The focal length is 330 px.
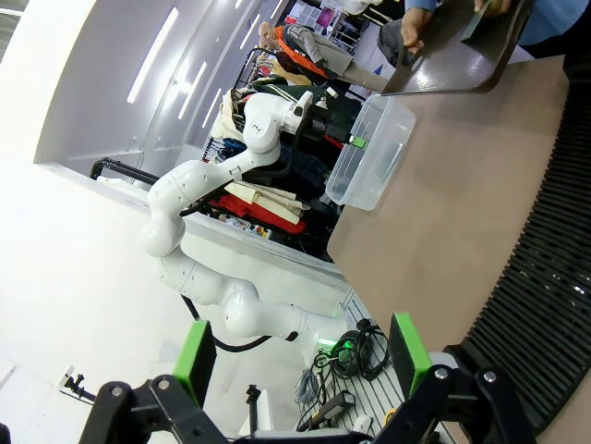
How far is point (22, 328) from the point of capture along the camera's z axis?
1.959 metres

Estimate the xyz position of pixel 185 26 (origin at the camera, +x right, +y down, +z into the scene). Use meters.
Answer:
(-1.352, -2.469, 3.376)

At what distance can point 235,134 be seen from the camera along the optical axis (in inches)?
76.95

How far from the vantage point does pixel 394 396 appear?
0.693 metres

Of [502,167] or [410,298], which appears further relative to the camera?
[410,298]

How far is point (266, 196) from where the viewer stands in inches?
81.55

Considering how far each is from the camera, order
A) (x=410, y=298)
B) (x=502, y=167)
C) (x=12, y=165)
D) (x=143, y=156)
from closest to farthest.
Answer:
(x=502, y=167)
(x=410, y=298)
(x=12, y=165)
(x=143, y=156)

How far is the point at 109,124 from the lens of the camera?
106.56 inches

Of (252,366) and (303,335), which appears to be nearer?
(303,335)

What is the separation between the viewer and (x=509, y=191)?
438 millimetres

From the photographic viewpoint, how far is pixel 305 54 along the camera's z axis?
3.120 metres

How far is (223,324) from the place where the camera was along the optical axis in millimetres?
2083

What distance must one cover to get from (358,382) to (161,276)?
2.069ft

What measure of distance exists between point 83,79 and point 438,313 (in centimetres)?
255.2

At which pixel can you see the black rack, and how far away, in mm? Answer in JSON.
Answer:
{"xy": [554, 305], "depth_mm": 283}

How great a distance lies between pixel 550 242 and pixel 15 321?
3128 millimetres

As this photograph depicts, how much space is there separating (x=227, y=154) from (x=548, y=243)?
6.639 ft

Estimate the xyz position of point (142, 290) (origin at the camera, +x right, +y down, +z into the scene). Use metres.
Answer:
(-1.005, 0.396, 2.004)
